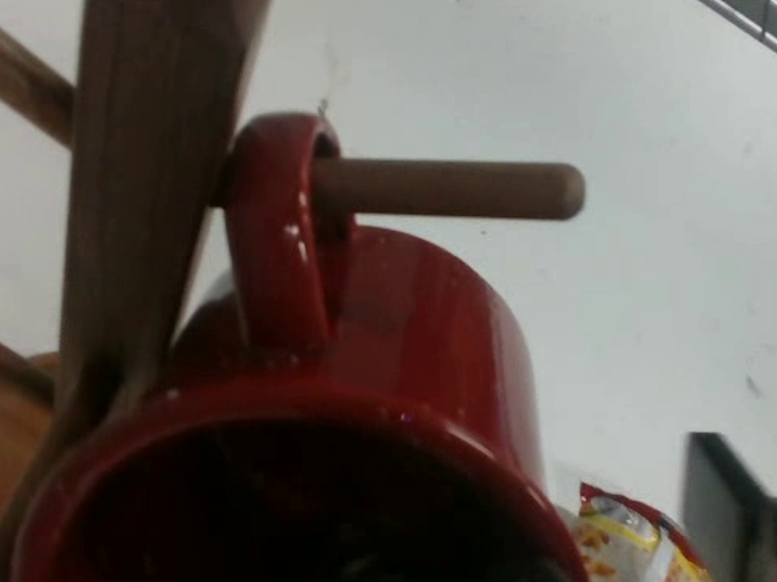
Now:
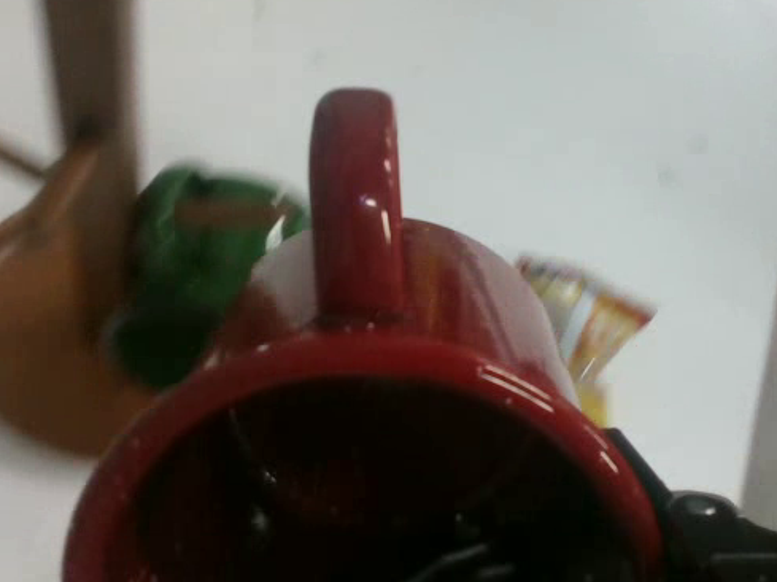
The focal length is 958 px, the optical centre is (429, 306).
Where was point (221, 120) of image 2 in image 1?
hidden
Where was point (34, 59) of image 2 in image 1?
[43, 170]
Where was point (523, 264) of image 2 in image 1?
[587, 493]
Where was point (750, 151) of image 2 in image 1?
out of view
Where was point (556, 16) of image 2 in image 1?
[643, 185]
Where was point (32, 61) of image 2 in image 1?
[40, 172]
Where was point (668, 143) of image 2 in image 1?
[757, 347]
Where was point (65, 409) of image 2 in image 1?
out of view
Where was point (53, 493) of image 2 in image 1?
out of view
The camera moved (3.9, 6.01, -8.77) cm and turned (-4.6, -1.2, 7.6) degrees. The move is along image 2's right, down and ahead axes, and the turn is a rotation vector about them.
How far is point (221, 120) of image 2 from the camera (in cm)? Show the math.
Same point in image 1: hidden, so can't triangulate
Depth by eye: about 54.4 cm
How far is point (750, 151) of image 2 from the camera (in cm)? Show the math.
Same point in image 1: out of view, so can't triangulate
Depth by eye: about 64.0 cm
